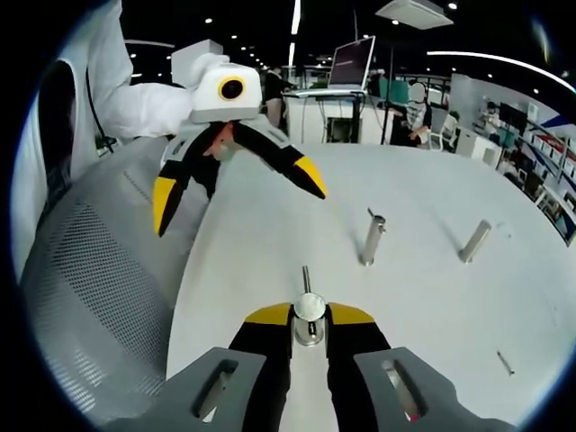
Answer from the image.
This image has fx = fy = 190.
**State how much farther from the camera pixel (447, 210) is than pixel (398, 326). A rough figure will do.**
142 mm

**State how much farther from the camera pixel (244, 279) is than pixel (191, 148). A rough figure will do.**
41 mm

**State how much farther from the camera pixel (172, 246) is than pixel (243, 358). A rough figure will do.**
180 mm

